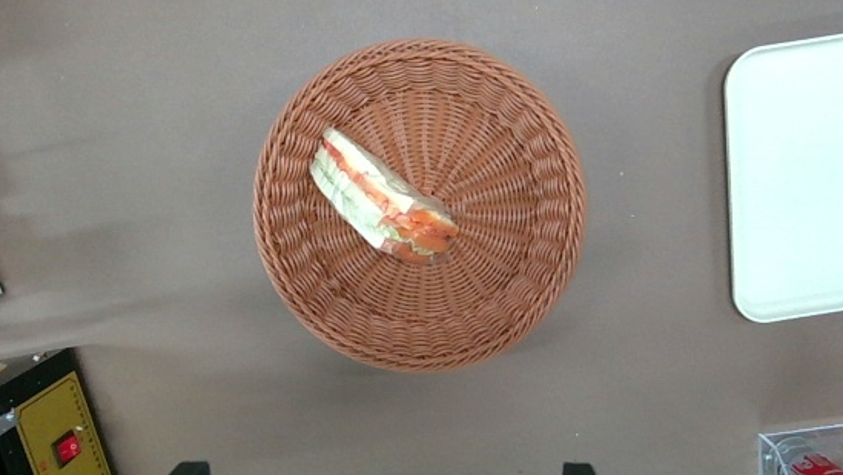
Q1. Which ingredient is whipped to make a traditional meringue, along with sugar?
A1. Egg whites

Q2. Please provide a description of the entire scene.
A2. A round, brown woven basket rests on a plain grey-brown surface and holds a single wrapped sandwich with an orange filling and some green. A pale tray is partly visible on the right, with a clear container holding something red below it in the corner. At the lower left is part of a black and yellow device with a red switch.

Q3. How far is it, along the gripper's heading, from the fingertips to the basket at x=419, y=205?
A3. ~316 mm.

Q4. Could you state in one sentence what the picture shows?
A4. The picture shows an overhead view of a wrapped sandwich in a round woven basket, with a pale tray and parts of other objects near the edges.

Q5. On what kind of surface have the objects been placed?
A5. A plain grey-brown surface

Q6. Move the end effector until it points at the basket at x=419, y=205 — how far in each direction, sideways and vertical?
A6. Right: 2 mm and up: 60 mm.

